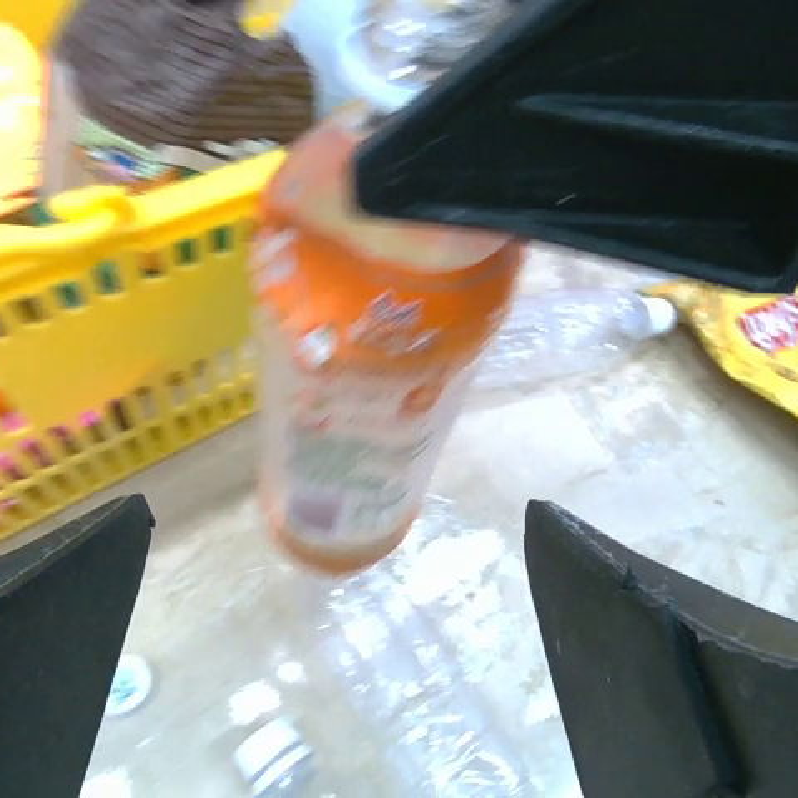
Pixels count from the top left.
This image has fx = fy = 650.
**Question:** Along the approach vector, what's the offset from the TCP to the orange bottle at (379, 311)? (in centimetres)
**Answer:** 3.0 centimetres.

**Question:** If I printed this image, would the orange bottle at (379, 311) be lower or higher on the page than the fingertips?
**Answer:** Higher.

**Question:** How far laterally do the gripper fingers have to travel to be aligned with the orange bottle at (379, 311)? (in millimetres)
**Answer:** Right: 11 millimetres.

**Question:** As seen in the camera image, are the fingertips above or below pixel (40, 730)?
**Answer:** Above.

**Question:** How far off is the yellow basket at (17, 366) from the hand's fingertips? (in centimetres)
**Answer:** 18.0 centimetres.

